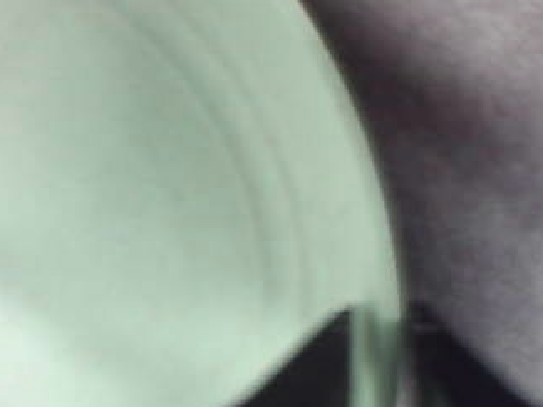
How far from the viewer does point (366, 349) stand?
137 mm

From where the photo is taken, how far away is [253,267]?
0.158 meters

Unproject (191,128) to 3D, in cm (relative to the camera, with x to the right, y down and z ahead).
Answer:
(-1.6, -1.5, 15.7)

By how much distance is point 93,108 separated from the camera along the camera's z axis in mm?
161

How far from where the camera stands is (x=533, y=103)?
0.143m

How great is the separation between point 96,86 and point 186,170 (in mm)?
25

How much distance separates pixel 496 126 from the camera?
144 mm

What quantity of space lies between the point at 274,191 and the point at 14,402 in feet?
0.238

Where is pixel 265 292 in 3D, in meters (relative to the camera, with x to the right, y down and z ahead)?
(-0.001, 0.018, 0.157)

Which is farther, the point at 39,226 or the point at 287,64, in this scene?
the point at 39,226

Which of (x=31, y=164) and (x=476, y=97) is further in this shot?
(x=31, y=164)

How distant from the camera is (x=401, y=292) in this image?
15.2 centimetres

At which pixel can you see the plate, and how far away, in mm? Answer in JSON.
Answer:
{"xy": [54, 193], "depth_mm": 166}

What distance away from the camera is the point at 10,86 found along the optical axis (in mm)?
165

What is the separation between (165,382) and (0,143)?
0.197 feet

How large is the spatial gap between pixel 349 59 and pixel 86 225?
65 millimetres

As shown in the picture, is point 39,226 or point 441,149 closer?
point 441,149

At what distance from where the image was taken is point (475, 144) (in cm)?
14.6
